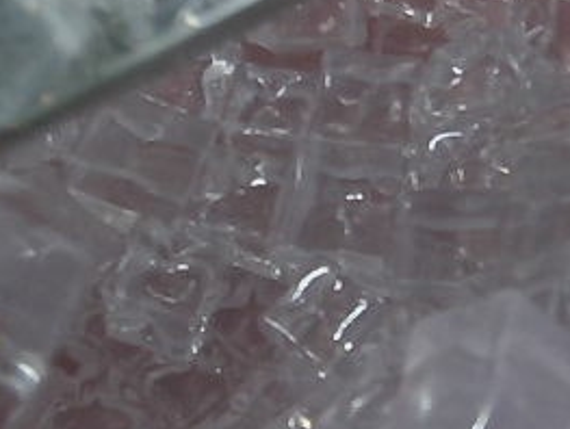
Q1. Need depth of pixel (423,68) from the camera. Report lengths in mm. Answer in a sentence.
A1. The depth of pixel (423,68) is 196 mm.

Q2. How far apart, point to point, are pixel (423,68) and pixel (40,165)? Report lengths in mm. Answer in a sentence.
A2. The direct distance between pixel (423,68) and pixel (40,165) works out to 76 mm.

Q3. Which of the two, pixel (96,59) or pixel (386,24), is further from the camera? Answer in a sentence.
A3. Depth comparison of pixel (96,59) and pixel (386,24): the farther is pixel (386,24).

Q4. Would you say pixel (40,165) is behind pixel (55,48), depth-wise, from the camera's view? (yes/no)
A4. Yes.

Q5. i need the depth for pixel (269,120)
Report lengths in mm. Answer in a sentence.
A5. The camera sees pixel (269,120) at a depth of 194 mm.

